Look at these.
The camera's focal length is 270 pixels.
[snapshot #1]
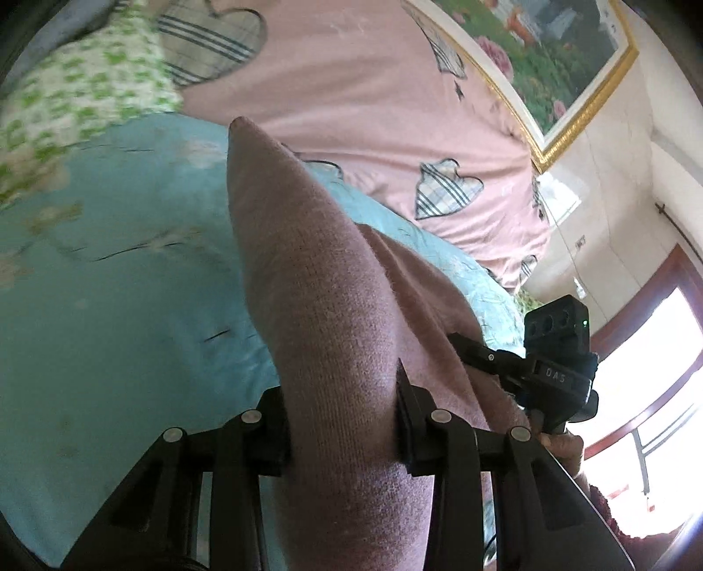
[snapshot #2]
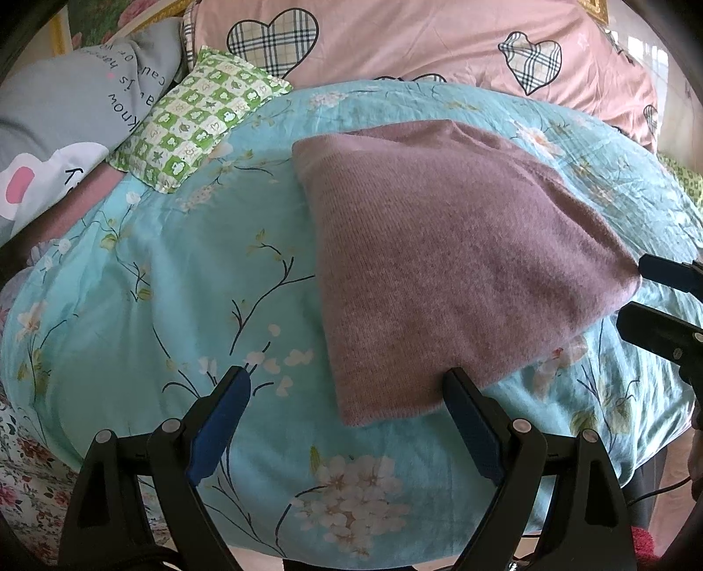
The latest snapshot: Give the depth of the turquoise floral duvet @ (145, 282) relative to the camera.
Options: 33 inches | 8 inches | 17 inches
8 inches
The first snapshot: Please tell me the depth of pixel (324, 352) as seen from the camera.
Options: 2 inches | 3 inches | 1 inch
3 inches
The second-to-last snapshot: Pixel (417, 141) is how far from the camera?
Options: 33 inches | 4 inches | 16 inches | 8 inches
16 inches
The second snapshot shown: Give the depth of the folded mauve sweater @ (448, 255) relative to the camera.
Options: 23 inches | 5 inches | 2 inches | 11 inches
5 inches
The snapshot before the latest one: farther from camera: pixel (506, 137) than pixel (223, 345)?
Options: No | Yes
Yes
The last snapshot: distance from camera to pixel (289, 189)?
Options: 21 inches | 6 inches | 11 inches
11 inches
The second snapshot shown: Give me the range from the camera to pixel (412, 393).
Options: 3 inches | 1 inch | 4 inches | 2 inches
4 inches
